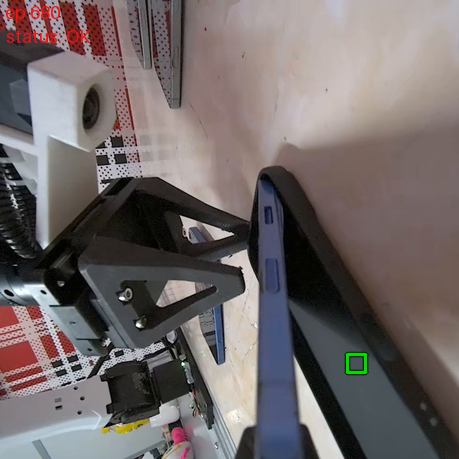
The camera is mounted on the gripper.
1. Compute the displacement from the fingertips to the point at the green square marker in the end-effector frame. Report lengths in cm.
right 3.3 cm, up 0.2 cm, forward 3.4 cm
